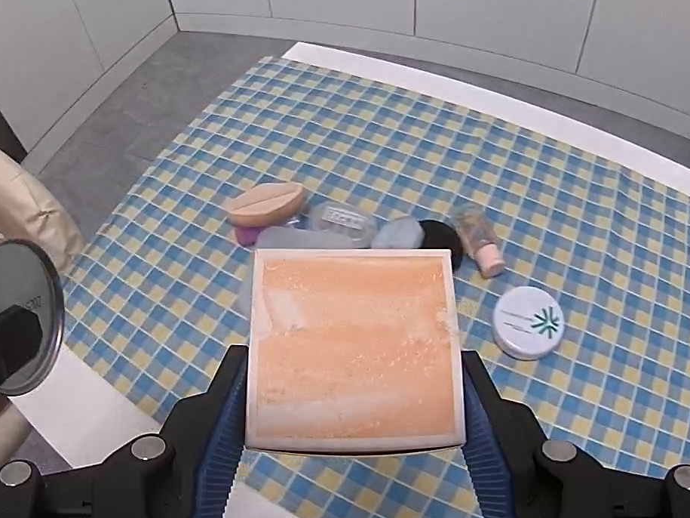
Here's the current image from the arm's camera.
A crop window starts centred on the image; to move it farther from the small tube near (478, 240), should it slide right or left? Left
If you stood opposite the camera facing the lens, which side is the round white jar near (529, 320) on, left or right? Left
Would moving the small tube near (478, 240) leftward in the camera view bring it horizontally closer to the tan oval sponge near (268, 203)? Yes
Counting objects from the left edge of the photo, would the tan oval sponge near (268, 203) be counted before the round white jar near (529, 320)? Yes
